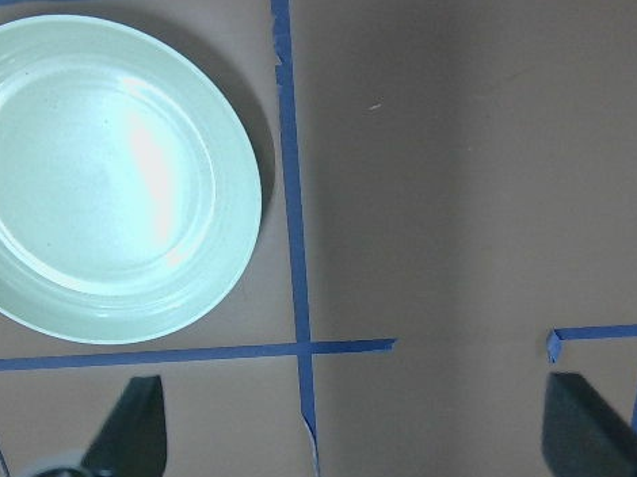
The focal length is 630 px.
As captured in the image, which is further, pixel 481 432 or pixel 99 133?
pixel 481 432

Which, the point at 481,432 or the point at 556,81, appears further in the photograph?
the point at 481,432

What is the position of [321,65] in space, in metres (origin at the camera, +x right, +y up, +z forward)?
(0.002, 0.096, 0.353)

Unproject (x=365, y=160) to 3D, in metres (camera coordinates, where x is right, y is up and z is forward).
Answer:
(0.028, 0.046, 0.376)

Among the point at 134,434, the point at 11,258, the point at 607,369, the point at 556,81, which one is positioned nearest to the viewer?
the point at 134,434

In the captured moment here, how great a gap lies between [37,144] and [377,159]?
0.20 m

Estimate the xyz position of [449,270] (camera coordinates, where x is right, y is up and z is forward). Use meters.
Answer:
(0.084, -0.020, 0.408)

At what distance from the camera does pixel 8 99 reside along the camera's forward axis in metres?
0.35

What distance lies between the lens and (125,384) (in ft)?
1.46

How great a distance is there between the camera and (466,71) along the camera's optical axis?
355mm

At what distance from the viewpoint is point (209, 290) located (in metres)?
0.39

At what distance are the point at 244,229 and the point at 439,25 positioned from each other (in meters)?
0.16

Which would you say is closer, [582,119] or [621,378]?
[582,119]

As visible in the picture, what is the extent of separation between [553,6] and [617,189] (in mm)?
118

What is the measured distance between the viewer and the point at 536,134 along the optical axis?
37.1cm

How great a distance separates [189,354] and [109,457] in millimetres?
331

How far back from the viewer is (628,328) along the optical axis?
0.43 meters

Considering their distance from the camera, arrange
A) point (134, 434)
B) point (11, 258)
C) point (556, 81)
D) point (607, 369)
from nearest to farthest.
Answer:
point (134, 434) < point (556, 81) < point (11, 258) < point (607, 369)

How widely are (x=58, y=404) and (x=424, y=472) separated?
0.27 m

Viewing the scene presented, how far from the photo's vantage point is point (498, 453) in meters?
0.47

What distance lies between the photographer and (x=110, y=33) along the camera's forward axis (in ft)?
1.06

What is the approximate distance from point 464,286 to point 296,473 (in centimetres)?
19.6

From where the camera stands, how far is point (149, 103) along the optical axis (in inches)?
13.91
